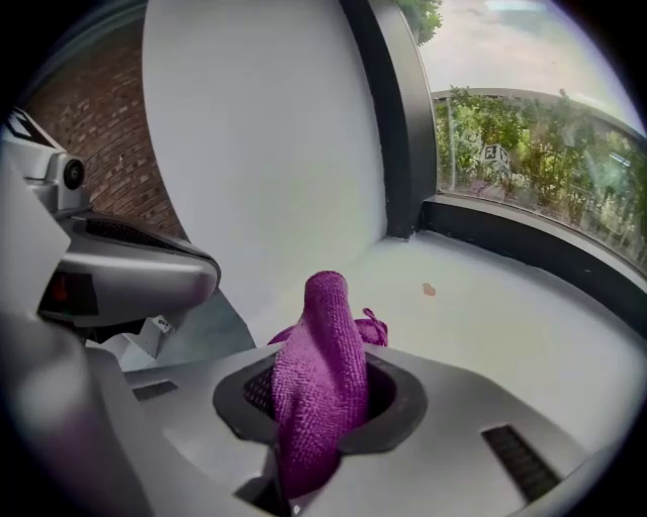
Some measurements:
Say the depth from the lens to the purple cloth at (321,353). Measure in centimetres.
Roughly 7.0 cm from the viewpoint.

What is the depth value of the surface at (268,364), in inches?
It's roughly 2.7 in from the lens.

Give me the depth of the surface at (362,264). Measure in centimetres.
Estimated at 20.6 cm.

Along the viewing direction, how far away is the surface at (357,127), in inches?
About 5.9 in from the camera.

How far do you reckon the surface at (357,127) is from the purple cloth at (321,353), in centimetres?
I'd say 23.3 cm.

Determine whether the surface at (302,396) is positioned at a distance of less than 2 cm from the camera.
no

